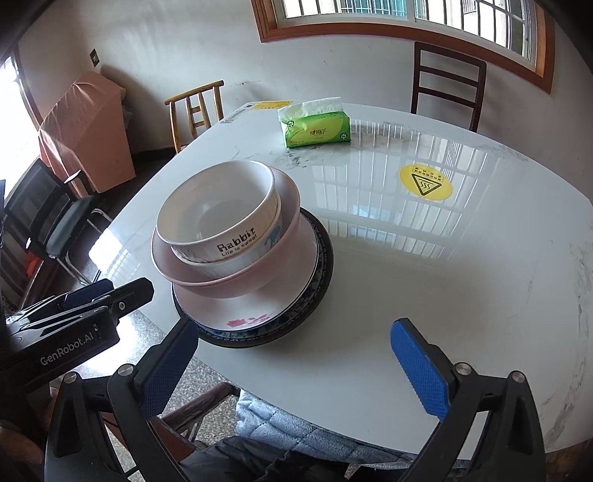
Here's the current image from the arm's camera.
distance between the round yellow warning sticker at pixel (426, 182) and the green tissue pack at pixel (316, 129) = 23.1 centimetres
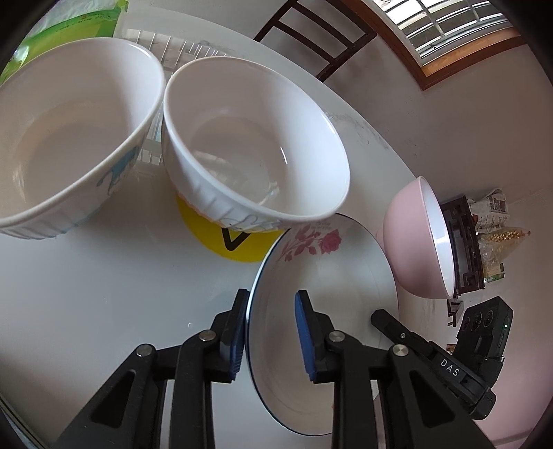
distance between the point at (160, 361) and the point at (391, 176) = 45.4 centimetres
